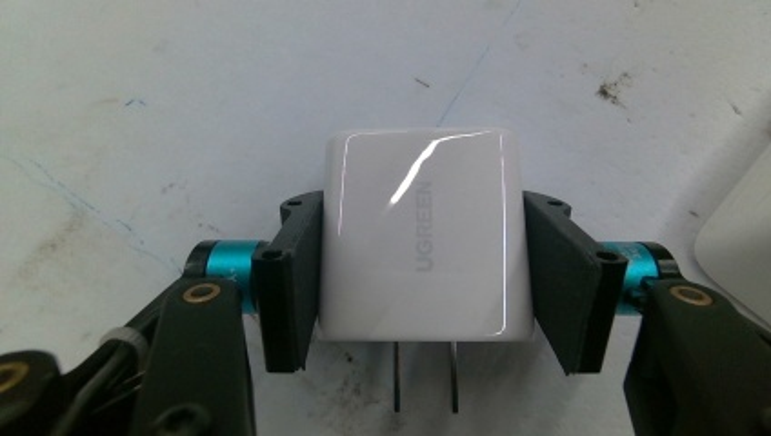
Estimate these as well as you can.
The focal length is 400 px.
0.7 inches wide hole, the white UGREEN charger pass or not
Answer: No
